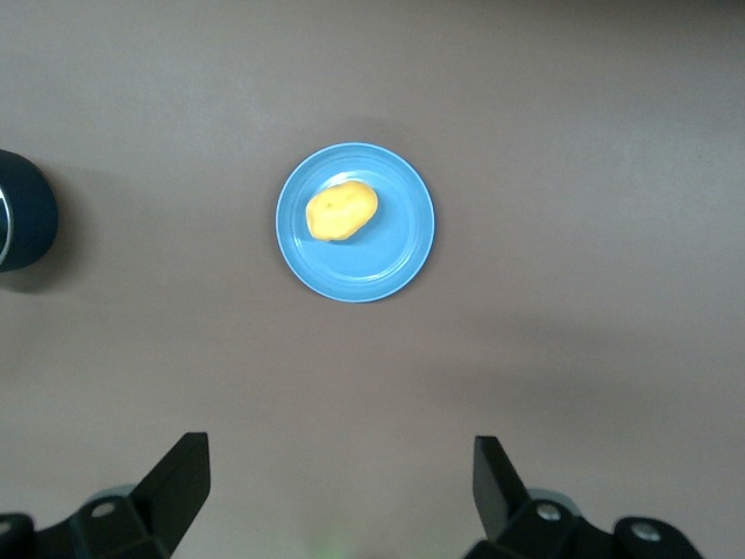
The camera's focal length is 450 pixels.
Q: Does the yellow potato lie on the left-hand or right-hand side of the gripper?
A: left
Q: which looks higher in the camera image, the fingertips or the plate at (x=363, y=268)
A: the plate at (x=363, y=268)
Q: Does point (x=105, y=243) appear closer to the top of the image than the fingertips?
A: yes
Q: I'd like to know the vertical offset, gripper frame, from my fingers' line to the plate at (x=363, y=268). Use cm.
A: up by 2.7 centimetres
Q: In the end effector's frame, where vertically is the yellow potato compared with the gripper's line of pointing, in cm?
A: up by 10.1 centimetres
